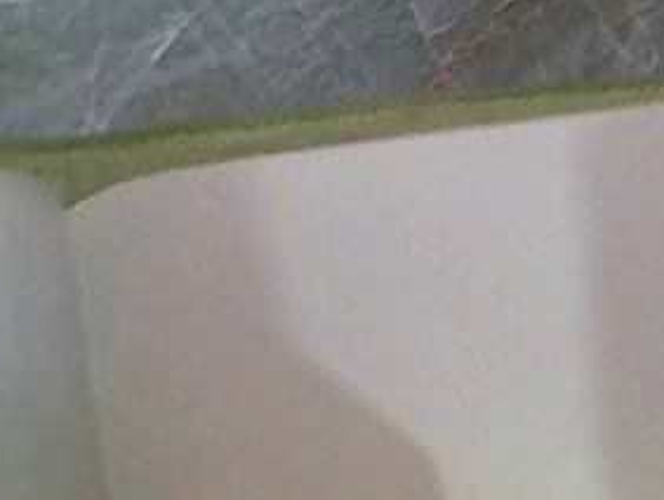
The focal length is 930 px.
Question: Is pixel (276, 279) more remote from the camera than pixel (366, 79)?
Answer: No

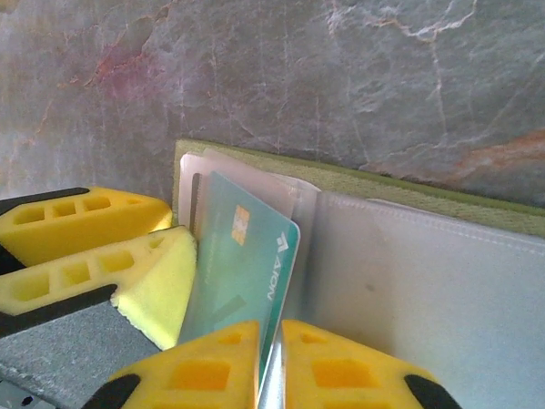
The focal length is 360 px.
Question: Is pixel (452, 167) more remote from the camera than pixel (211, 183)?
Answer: No

